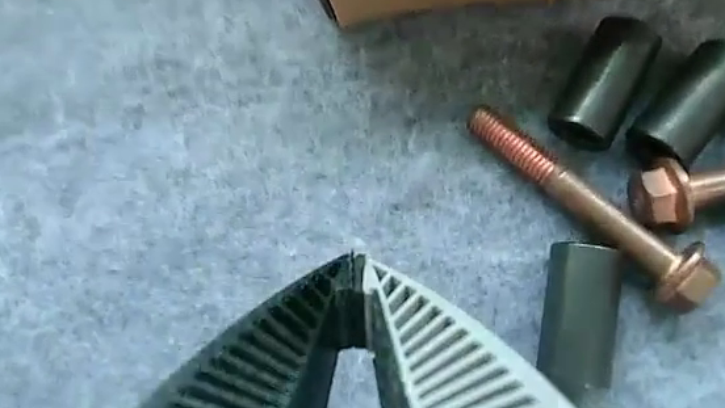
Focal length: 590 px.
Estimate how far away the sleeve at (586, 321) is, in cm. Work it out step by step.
Actual span ≈ 1.8 cm
Edge pixels: (543, 317), (616, 325)
Span in the image = sqrt((616 - 543)^2 + (325 - 317)^2) = 73 px
Distance = focal length * actual span / span in the image = 590 * 1.8 / 73 = 14.5 cm
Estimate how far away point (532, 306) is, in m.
0.17
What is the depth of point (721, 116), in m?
0.16
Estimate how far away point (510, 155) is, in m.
0.17
